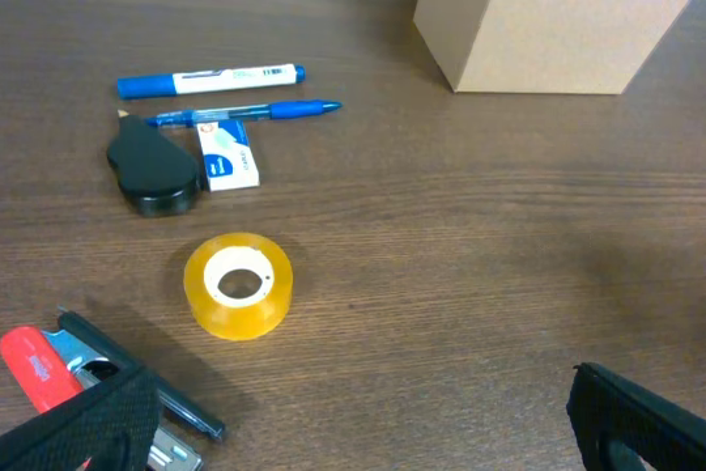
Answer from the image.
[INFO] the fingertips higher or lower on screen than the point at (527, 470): higher
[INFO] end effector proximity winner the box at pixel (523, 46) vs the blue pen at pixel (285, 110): blue pen
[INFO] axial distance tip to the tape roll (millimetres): 97
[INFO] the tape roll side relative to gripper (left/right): left
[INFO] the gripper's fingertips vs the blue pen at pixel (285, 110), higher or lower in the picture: lower
